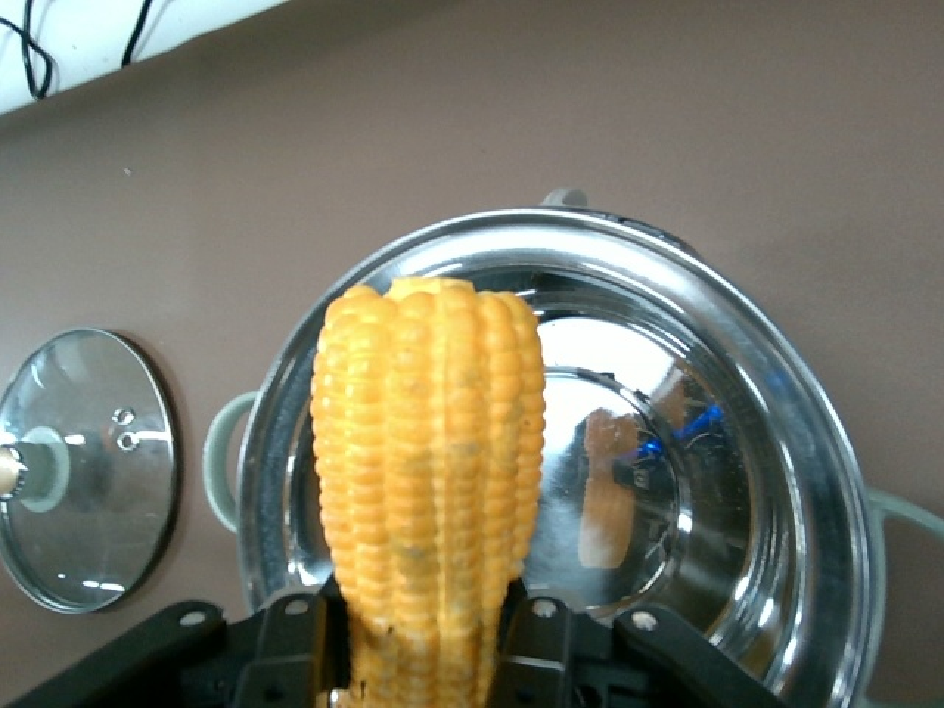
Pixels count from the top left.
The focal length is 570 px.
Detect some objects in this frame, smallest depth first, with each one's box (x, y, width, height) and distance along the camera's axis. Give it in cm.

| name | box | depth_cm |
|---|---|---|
| glass pot lid | [239, 208, 639, 497] | 26.2 |
| glass pot lid | [0, 329, 177, 285] | 46.9 |

